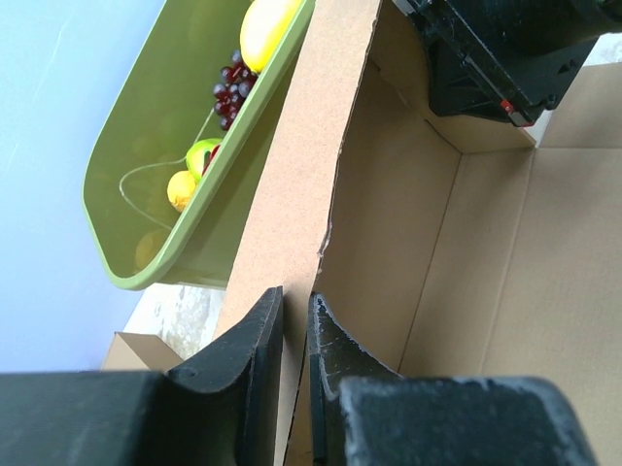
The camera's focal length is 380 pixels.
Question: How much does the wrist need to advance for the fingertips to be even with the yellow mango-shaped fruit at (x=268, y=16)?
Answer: Approx. 33.1 cm

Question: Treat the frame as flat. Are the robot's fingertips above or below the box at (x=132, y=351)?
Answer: Above

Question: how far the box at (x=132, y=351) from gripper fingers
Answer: Approx. 41.8 cm

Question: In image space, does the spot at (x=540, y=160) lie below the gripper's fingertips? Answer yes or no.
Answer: No

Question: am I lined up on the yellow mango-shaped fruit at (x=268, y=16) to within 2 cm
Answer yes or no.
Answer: No

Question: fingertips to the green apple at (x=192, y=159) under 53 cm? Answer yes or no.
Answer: Yes

